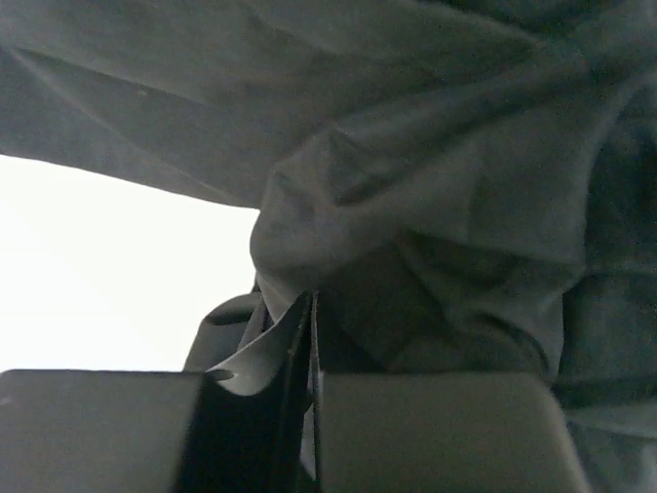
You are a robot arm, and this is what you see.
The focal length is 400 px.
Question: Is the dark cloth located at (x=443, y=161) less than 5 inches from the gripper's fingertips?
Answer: yes

